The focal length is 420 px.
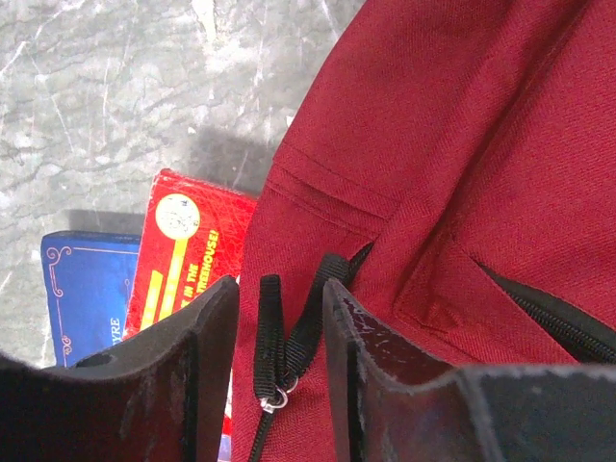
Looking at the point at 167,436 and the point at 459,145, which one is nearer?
the point at 167,436

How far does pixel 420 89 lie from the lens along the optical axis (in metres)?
0.169

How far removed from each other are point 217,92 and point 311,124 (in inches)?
3.15

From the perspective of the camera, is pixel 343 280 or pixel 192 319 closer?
pixel 192 319

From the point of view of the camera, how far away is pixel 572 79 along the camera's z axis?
14.8 centimetres

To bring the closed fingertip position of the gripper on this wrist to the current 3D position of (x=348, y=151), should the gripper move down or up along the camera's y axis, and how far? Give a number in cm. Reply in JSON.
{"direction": "up", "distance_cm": 5.2}

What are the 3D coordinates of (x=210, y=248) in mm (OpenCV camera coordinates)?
(-49, 9, 207)

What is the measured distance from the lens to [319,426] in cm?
15.7

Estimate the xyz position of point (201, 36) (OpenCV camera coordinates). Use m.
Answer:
(-0.058, -0.106, 0.224)

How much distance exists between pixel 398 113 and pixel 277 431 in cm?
13.5

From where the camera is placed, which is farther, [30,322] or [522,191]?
[30,322]

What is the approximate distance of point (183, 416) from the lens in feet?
0.257

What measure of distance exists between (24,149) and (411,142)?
0.794 ft

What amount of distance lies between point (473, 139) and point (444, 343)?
8.7 centimetres

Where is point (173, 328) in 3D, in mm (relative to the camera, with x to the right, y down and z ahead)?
(-30, 22, 93)

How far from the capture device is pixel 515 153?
151 millimetres

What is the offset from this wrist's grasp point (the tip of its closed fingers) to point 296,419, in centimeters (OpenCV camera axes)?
(0.6, 5.3, 0.8)

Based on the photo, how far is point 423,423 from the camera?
4.5 centimetres

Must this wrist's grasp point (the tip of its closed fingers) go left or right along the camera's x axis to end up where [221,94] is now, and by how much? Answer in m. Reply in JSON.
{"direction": "left", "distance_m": 0.038}

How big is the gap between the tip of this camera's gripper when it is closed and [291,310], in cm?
2.8

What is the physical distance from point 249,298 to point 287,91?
0.373 ft

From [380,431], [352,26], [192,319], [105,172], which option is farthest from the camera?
[105,172]

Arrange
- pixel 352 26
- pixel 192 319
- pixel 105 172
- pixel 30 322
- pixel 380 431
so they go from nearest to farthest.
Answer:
pixel 380 431
pixel 192 319
pixel 352 26
pixel 105 172
pixel 30 322

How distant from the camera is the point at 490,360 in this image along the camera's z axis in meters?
0.181

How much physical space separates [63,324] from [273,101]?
19.1 centimetres

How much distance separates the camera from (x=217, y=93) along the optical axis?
0.755 ft

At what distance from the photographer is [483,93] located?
158 mm
